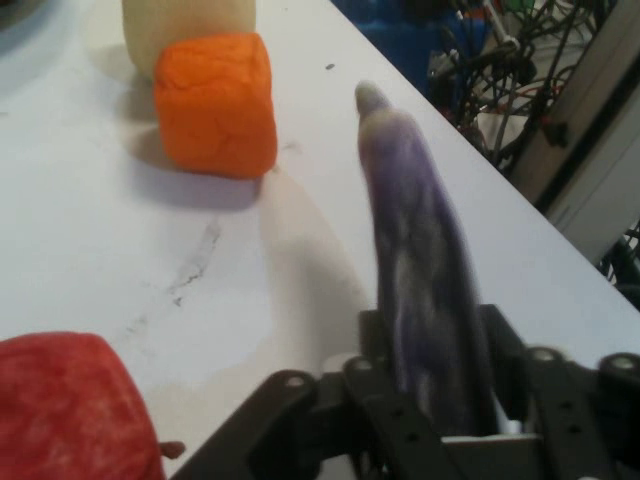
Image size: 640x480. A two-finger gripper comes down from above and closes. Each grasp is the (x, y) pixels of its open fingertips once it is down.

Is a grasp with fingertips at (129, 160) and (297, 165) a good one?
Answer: No

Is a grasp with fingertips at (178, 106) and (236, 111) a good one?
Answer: No

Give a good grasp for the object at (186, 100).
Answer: [[125, 96], [293, 128]]

